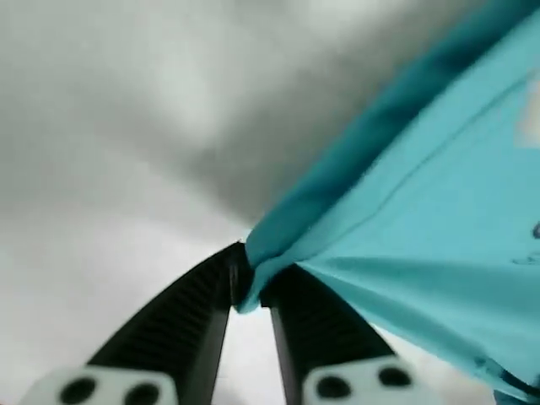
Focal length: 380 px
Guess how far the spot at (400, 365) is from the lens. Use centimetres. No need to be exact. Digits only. 8
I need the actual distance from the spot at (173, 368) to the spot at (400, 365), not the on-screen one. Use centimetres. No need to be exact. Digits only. 5
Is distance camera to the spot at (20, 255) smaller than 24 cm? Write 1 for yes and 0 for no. 1
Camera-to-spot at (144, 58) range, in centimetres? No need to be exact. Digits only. 10
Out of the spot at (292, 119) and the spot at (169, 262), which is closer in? spot at (292, 119)
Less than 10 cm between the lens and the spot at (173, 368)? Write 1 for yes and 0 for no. 1
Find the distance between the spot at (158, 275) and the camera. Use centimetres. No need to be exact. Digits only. 16
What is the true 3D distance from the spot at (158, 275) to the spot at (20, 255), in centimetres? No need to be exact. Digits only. 5
